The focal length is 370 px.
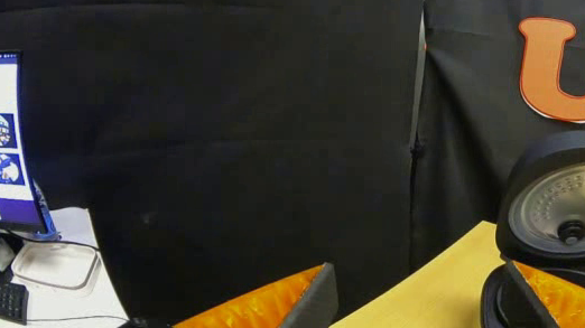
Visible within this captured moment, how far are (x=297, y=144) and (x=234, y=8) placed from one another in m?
0.38

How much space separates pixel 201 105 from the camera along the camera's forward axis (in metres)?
0.71

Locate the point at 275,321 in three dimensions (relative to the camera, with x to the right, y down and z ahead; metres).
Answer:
(-0.011, 0.059, 0.110)

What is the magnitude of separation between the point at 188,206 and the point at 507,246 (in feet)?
2.06

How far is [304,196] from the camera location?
2.984 feet

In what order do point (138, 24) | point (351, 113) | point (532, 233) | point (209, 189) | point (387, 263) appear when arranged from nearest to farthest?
point (532, 233)
point (138, 24)
point (209, 189)
point (351, 113)
point (387, 263)

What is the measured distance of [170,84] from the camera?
0.67 m

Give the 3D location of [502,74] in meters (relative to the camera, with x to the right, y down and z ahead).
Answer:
(0.550, -0.270, 0.801)

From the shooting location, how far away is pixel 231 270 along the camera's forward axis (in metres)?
0.87

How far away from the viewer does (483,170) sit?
35.73 inches

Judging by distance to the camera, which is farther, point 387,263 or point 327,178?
point 387,263

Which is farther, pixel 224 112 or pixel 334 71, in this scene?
pixel 334 71

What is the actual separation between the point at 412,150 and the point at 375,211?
243 mm

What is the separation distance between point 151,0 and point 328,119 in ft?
1.70

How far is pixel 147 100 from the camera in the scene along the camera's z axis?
2.160 ft

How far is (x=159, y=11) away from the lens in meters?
0.60

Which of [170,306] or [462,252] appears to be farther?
[170,306]

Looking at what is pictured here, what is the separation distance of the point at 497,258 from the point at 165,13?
2.893 ft

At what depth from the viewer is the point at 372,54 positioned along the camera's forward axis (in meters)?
0.86

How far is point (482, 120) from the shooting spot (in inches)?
34.12

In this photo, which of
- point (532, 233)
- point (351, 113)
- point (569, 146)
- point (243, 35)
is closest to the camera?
point (569, 146)

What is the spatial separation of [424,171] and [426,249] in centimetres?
31.0

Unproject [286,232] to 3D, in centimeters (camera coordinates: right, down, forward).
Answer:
(-2.5, 19.7, 91.7)
